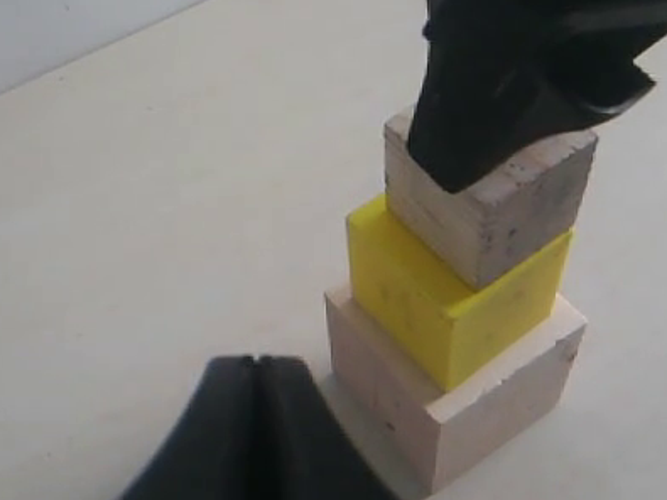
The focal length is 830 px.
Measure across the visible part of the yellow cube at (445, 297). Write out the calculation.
Real size ≈ 8.1 cm
Edges: (352, 280), (548, 317)
Size in the image = √((548 − 352)² + (317 − 280)²) = 199 px
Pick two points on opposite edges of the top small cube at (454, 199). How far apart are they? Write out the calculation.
Real size ≈ 6.7 cm
Edges: (387, 191), (576, 216)
Size in the image = √((576 − 387)² + (216 − 191)²) = 191 px
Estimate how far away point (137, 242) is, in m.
0.50
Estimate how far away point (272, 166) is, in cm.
52.4
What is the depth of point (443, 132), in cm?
23.7
